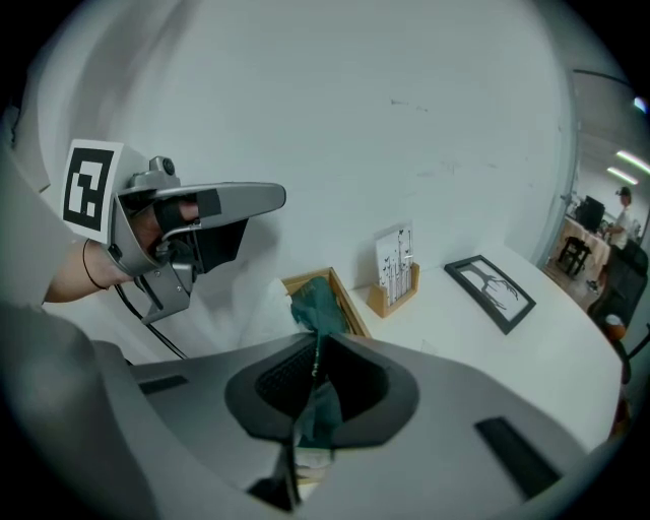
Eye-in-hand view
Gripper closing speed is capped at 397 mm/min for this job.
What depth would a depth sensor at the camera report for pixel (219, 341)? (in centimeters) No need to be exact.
approx. 29 centimeters

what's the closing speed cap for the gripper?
397 mm/min

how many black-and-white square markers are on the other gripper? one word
One

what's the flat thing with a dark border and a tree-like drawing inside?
a framed picture

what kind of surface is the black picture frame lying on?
It's lying on a white tabletop next to a plain pale wall.

